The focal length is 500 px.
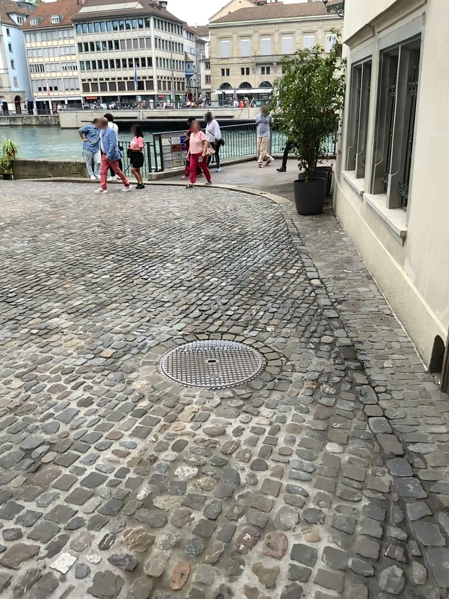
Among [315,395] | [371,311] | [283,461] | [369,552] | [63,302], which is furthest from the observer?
[63,302]

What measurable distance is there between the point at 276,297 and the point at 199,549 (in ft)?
9.18

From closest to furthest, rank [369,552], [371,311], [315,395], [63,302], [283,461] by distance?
[369,552]
[283,461]
[315,395]
[371,311]
[63,302]

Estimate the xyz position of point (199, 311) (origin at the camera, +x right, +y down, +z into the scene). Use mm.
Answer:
(-209, 154, 4195)

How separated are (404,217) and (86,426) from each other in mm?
3209

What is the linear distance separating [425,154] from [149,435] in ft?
8.48

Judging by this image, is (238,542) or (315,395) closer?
(238,542)

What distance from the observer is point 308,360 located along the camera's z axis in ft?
11.0

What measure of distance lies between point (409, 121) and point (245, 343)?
2770 mm

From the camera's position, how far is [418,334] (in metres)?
3.47

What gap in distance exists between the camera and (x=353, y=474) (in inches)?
89.9

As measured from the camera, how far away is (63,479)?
225cm

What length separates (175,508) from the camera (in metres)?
2.08

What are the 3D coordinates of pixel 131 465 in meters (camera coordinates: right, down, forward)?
(-0.43, 0.81, 2.34)

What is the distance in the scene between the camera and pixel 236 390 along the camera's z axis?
3.01 m

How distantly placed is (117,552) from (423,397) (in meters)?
1.88

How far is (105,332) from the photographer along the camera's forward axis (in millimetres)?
3824

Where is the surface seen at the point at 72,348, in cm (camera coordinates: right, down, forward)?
(-108, 40, 356)

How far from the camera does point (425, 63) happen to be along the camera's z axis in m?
3.31

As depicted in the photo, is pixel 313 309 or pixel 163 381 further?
pixel 313 309

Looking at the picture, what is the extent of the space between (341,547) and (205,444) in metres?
0.83

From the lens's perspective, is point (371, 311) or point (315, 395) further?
point (371, 311)

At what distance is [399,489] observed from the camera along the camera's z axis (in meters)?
2.20
